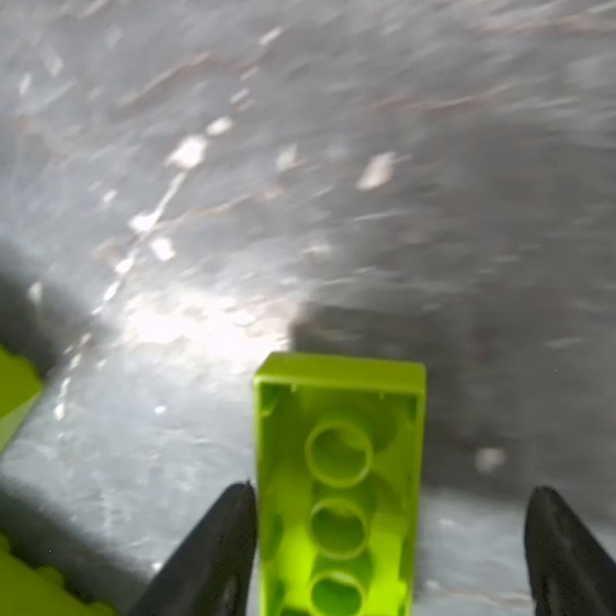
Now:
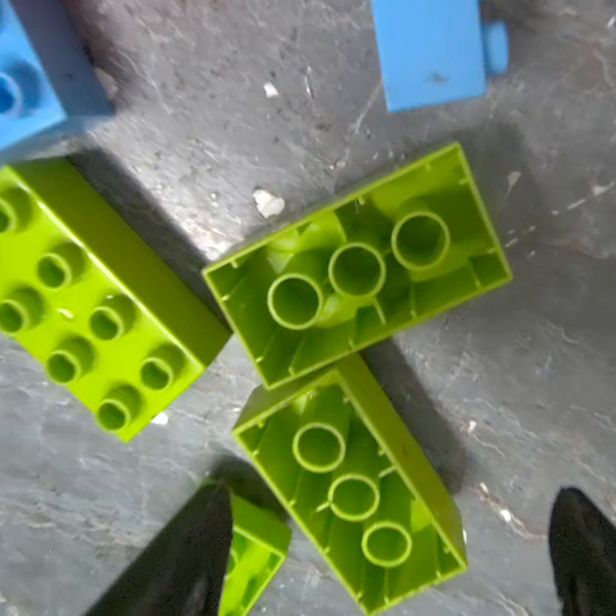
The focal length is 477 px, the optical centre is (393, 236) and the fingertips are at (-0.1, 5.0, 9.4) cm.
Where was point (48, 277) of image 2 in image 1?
out of view
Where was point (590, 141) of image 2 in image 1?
[83, 219]
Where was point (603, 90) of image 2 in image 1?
[60, 160]
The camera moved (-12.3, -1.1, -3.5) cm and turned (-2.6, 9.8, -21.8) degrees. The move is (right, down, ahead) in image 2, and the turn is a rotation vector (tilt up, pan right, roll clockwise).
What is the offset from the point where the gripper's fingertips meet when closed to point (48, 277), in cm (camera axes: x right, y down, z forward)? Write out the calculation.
Same point in image 1: out of view, so can't triangulate
Depth by eye ≈ 11.1 cm
Right of the camera = (x − centre x) × depth / focal length = (48 − 393) × 11.1 / 477 = -8.0 cm
Down from the camera = (y − centre y) × depth / focal length = (277 − 236) × 11.1 / 477 = 1.0 cm
From the fingertips = (right, down, depth) − fingertips = (-8.0, 1.0, 11.1) − (-0.1, 5.0, 9.4) = (-7.9, -4.0, 1.7) cm
Would the fingertips close on that exact spot? no
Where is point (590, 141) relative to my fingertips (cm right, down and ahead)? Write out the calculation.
Same point in image 1: (83, 219)
Lens distortion: small
Without the rotation = (83, 219) rotated by (2.6, -9.8, 21.8) degrees = (-12, 46)
Shift in x = -12 − 590 = -602 px
Pixels from centre = -12 − 393 = -405 px
Depth = (focal length × move right − pixels from centre × move ahead) / shift = (477 × (-12.3) − (-405) × (-3.5)) / (-602) = (-5867.1 − 1417.5) / (-602) = -7284.6 / (-602) = 12.1 cm
Right of the camera = (x − centre x) × depth / focal length = (590 − 393) × 12.1 / 477 = 5.0 cm
Down from the camera = (y − centre y) × depth / focal length = (141 − 236) × 12.1 / 477 = -2.4 cm
From the fingertips = (right, down, depth) − fingertips = (5.0, -2.4, 12.1) − (-0.1, 5.0, 9.4) = (5.1, -7.4, 2.7) cm
Would the fingertips close on that exact spot? no
